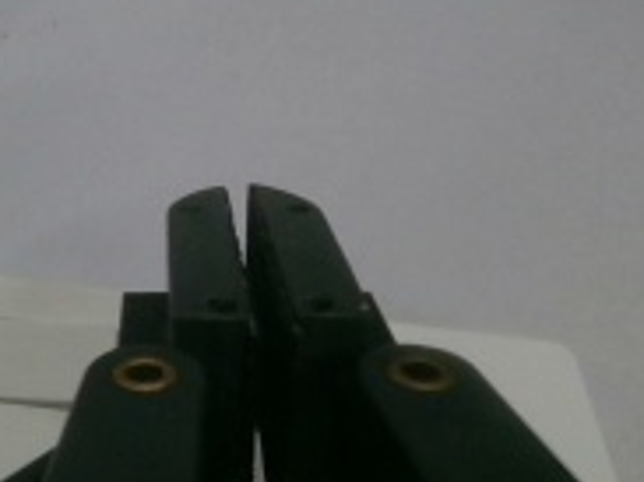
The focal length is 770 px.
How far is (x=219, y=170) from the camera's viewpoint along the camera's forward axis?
0.585ft

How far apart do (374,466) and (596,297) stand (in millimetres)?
129

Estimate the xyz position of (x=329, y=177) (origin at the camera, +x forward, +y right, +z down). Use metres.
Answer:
(0.187, 0.001, -0.015)

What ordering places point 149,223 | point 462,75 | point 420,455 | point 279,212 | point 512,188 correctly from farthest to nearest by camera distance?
point 462,75 → point 512,188 → point 149,223 → point 279,212 → point 420,455

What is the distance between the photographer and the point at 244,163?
0.597ft

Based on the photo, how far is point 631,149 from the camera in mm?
226

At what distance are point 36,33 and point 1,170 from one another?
0.050 metres

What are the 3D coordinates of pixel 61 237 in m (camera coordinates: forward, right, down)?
(0.154, -0.054, -0.001)

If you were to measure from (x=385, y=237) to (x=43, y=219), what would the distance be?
0.252ft

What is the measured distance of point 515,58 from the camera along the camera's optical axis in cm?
24.0

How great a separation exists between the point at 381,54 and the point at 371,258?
7.5cm

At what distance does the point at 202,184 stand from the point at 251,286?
0.082 meters

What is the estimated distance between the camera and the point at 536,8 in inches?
10.23

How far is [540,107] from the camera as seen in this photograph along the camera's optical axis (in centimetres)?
22.7

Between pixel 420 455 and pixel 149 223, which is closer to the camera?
pixel 420 455

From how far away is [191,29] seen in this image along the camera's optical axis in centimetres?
20.8

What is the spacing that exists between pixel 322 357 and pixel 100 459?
0.026m

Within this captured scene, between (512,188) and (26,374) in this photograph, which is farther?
(512,188)

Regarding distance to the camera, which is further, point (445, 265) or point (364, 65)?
point (364, 65)

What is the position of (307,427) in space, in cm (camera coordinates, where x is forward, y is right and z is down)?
(7.9, -0.2, 1.9)

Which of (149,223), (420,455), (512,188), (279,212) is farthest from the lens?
(512,188)

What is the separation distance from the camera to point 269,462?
3.37 inches

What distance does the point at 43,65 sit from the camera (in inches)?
7.23
